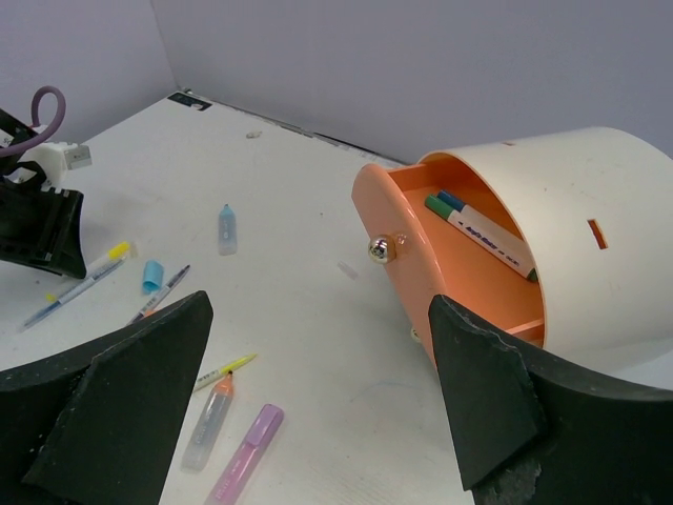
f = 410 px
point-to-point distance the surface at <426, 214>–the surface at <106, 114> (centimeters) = 77.1
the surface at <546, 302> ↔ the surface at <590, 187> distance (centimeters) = 9.9
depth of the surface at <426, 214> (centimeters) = 38.6
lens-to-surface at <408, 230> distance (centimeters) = 29.0
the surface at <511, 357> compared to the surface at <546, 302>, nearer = surface at <511, 357>
